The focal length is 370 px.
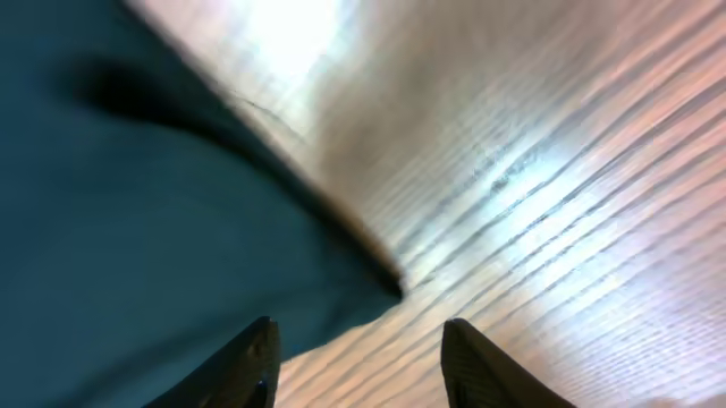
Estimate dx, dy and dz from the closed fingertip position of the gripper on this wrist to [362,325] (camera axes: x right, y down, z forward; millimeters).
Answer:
(1, 23, 76)

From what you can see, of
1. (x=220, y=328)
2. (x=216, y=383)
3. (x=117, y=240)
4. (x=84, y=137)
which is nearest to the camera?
(x=216, y=383)

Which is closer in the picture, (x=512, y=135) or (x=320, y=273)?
(x=512, y=135)

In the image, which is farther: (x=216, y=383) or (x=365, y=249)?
(x=365, y=249)

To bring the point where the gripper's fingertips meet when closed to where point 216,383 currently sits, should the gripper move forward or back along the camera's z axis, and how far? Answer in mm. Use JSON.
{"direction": "back", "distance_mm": 35}

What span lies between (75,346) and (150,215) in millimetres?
105

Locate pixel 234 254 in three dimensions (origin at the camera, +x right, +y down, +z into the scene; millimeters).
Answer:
(-53, 22, 155)

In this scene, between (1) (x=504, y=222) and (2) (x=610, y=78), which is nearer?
(2) (x=610, y=78)

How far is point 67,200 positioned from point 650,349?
26.2 centimetres

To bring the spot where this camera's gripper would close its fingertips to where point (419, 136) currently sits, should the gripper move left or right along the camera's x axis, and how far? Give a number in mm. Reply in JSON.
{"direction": "right", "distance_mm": 20}

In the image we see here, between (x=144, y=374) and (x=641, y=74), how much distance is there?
26.0 centimetres

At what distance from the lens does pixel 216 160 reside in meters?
0.134

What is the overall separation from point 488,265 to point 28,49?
7.09 inches

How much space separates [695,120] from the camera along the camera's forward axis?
0.117 meters

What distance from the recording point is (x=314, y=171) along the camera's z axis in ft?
0.441

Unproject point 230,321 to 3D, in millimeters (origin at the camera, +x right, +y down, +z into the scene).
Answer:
(-62, 57, 175)

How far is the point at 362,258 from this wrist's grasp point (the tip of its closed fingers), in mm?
59

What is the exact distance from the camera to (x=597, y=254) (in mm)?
144

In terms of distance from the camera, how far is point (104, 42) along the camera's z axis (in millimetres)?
117

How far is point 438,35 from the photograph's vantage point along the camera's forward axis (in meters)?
0.110

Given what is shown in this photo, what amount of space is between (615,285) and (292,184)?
0.138 m

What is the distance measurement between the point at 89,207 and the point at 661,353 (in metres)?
0.259

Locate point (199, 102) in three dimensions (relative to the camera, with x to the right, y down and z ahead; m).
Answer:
(-0.055, -0.034, 0.124)

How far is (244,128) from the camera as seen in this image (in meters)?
0.128

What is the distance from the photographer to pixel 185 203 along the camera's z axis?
0.144 m

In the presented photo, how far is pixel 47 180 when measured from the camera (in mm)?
143

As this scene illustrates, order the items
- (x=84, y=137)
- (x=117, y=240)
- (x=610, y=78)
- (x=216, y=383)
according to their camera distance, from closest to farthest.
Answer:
(x=216, y=383)
(x=610, y=78)
(x=84, y=137)
(x=117, y=240)
